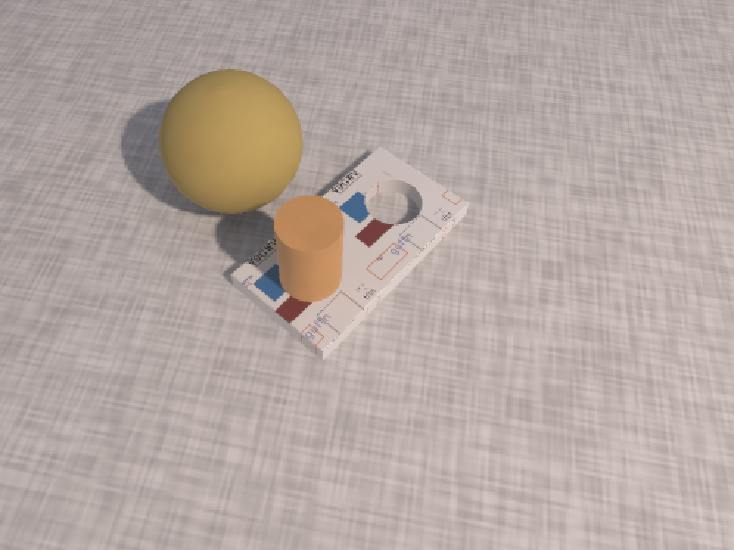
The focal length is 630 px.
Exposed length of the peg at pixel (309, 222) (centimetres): 4.2 centimeters
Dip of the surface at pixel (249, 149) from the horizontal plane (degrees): 52 deg
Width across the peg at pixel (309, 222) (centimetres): 3.0 centimeters
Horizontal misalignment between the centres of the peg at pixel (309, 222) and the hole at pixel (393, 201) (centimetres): 6.1 centimeters
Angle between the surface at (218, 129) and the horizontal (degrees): 35 deg
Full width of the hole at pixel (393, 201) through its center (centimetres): 3.0 centimeters
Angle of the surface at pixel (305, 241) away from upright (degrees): 90 deg
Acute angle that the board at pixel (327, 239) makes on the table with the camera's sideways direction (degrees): 50 deg
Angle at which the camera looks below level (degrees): 58 deg
